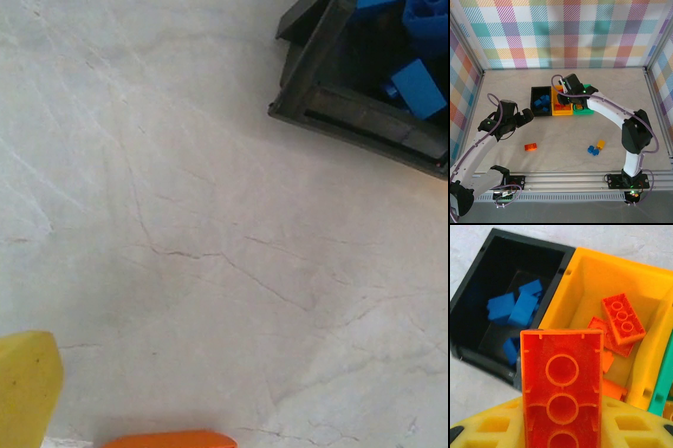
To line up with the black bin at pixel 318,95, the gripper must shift right.
